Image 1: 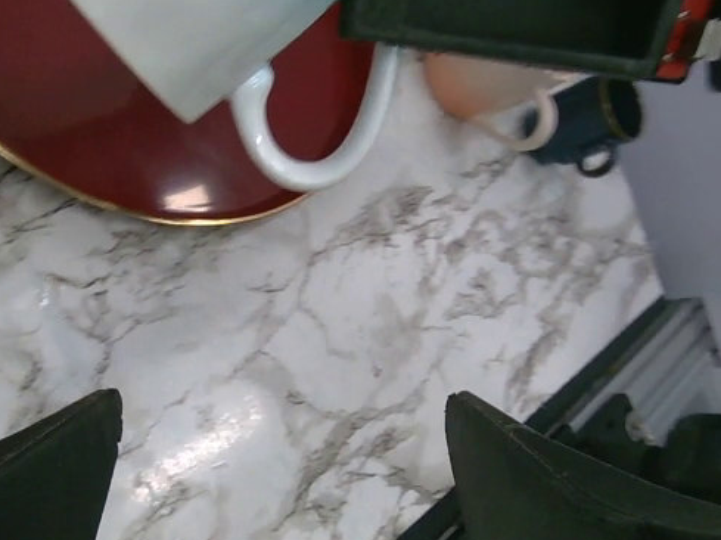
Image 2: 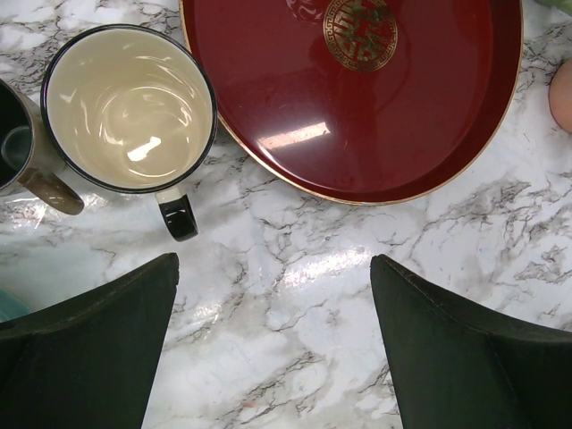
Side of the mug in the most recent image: left.
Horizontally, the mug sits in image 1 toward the right.
